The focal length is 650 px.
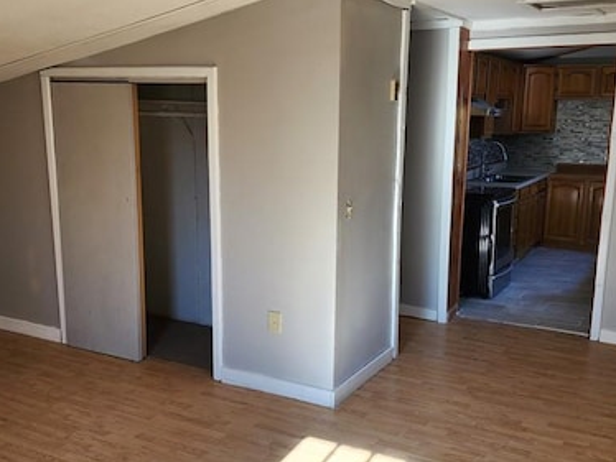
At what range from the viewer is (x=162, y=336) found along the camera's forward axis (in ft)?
14.8

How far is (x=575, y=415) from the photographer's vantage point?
3.31 m

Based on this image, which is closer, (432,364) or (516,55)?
(432,364)

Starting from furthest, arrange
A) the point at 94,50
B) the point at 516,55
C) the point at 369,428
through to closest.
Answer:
the point at 516,55 → the point at 94,50 → the point at 369,428

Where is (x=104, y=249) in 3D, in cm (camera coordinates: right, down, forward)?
(-124, 12, 406)

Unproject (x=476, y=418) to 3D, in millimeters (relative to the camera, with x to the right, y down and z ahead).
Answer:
(870, 967, 3279)

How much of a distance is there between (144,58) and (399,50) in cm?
143

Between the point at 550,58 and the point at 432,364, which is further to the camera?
the point at 550,58

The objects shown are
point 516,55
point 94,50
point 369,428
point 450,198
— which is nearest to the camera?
point 369,428

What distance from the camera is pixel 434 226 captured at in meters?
4.75

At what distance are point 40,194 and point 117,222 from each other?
2.20ft

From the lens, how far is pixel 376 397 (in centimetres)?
354

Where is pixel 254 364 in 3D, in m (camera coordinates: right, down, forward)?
(-0.30, 0.75, 3.63)

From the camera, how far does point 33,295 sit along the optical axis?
14.7ft

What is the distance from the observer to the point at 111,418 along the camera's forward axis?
3304 millimetres

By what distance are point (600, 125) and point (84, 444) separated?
6521mm

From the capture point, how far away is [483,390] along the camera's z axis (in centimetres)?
363

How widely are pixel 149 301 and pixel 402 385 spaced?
2166 millimetres

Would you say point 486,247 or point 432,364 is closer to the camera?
point 432,364

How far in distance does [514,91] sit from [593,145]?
1.26 m

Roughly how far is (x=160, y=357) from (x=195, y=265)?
0.80 meters

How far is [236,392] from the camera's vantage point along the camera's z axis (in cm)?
360

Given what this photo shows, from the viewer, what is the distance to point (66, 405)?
3.47 meters
